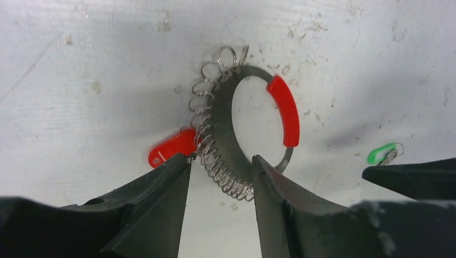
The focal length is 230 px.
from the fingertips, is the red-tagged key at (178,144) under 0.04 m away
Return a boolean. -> false
